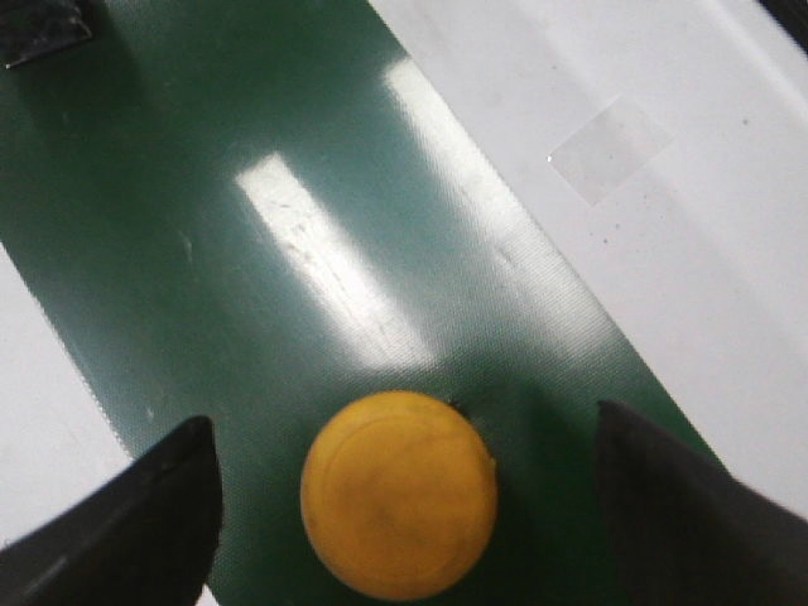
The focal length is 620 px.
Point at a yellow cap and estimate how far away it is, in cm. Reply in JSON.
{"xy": [397, 494], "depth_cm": 13.3}
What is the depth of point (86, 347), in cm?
19.7
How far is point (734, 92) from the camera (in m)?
0.283
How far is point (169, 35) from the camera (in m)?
0.219
